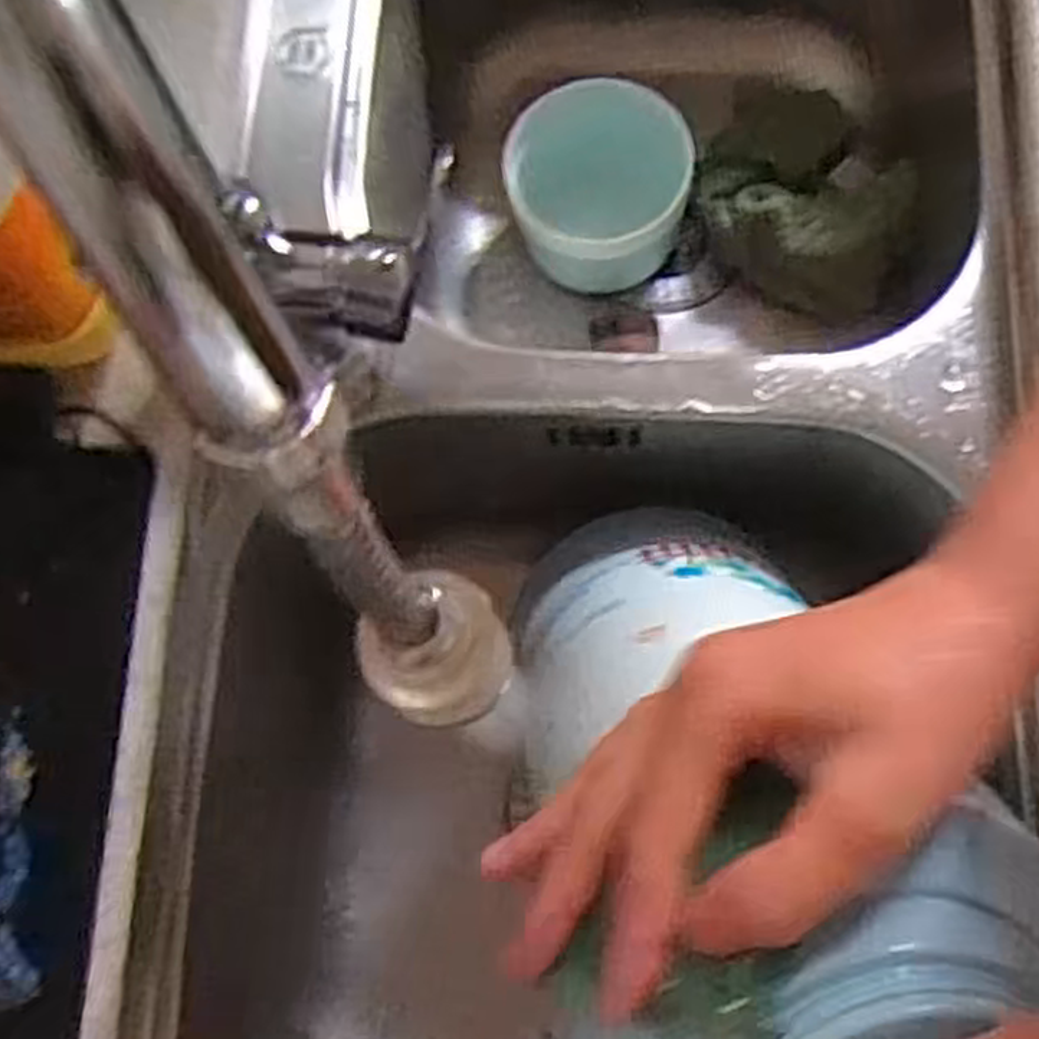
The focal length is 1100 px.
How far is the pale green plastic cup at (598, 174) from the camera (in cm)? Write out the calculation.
Edge pixels: (598, 78), (598, 296)
Real size: about 12.9 cm
Apparent size = 296 - 78 = 218 px
Depth = focal length * real size / apparent size = 1100 * 12.9 / 218 = 65.1 cm
